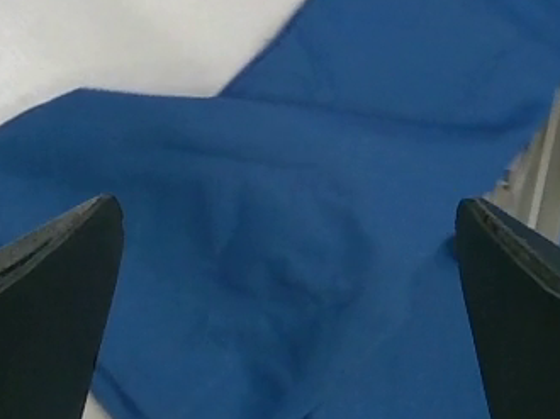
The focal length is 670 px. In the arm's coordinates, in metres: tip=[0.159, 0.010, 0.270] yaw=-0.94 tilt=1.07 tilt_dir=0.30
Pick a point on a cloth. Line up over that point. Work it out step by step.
Cloth: pixel (289, 357)
Going straight down, the gripper lands at: (76, 196)
Error right in the image ≈ 0.134 m
Error up in the image ≈ -0.100 m
Image right, in the arm's axes = (cos(yaw), sin(yaw)) = (cos(-0.94), sin(-0.94)) = (0.590, -0.808)
Image up, in the arm's axes = (-sin(yaw), cos(yaw)) = (0.808, 0.590)
Move = error right × image right + error up × image up = 0.134 × (0.590, -0.808) + (-0.100) × (0.808, 0.590) = (-0.002, -0.167) m
Goal = tip + move = (0.159, 0.010) + (-0.002, -0.167) = (0.157, -0.157) m
Distance to move = √((-0.002)² + (-0.167)²) = 0.167 m
Lined up before moving (within 0.02 m)? 0.167 ≥ 0.02, so no
